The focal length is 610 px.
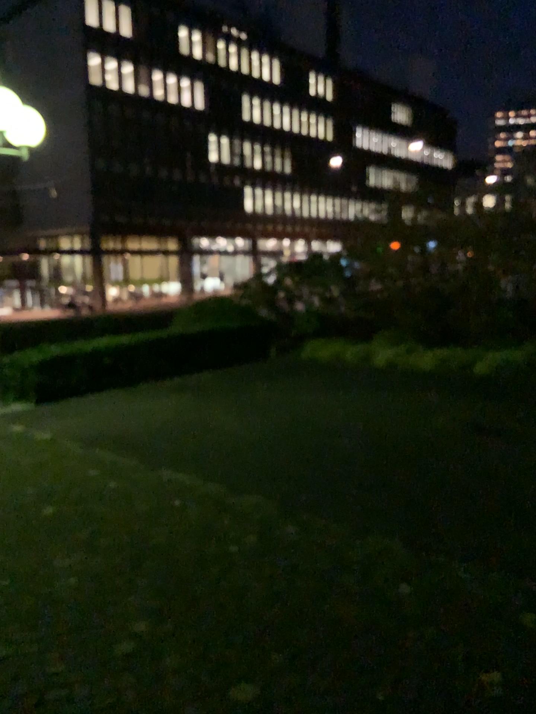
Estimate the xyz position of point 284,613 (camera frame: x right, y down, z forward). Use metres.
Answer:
(0.08, 1.20, 2.76)

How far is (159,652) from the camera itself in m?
2.51

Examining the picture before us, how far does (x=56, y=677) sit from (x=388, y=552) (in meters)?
1.78

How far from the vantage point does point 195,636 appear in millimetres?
2611

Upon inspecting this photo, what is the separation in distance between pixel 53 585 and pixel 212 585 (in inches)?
32.0

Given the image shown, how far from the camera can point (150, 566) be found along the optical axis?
3.26m

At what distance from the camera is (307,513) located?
3926 mm

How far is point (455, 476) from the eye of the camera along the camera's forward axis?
4.50 m

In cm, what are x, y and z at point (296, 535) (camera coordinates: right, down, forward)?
(17, 110, 358)

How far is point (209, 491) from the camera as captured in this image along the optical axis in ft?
14.4

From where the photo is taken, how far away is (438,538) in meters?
3.50

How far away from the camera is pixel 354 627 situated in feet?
8.65

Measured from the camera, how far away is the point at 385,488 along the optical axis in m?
4.33

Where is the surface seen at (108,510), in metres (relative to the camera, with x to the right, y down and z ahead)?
(-1.06, 1.08, 4.07)
